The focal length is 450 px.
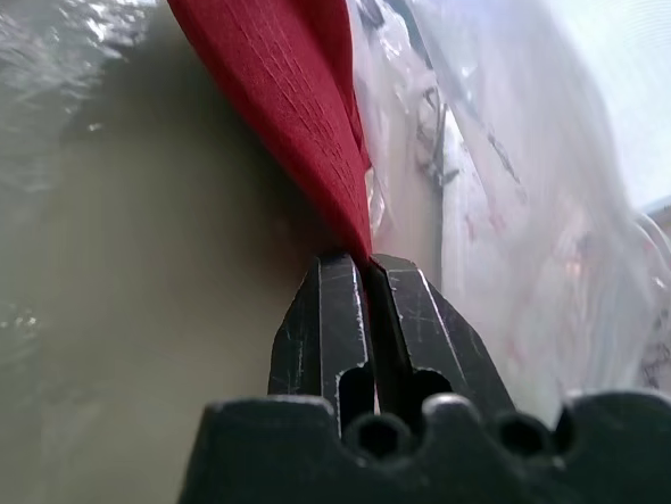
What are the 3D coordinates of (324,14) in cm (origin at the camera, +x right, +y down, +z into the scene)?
(-0.4, -8.4, 15.7)

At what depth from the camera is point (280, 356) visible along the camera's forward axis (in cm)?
6.9

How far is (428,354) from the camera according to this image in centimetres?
6.7

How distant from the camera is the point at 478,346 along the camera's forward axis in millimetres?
70

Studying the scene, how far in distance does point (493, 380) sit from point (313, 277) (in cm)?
3.6

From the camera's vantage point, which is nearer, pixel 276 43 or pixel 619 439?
pixel 619 439

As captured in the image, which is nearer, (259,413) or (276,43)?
(259,413)

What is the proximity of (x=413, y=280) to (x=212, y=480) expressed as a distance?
4.7 centimetres

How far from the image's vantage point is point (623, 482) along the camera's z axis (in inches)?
1.84

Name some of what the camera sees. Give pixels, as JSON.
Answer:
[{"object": "cap", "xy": [291, 83]}]

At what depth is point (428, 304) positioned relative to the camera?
76mm

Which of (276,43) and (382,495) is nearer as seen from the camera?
(382,495)

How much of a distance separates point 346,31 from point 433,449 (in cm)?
15.4

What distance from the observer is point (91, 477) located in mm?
92

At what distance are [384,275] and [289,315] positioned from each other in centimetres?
2.0

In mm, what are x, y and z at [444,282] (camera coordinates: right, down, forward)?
(53, 15, 219)

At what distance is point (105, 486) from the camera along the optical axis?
0.304 feet

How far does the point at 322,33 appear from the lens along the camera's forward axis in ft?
0.517
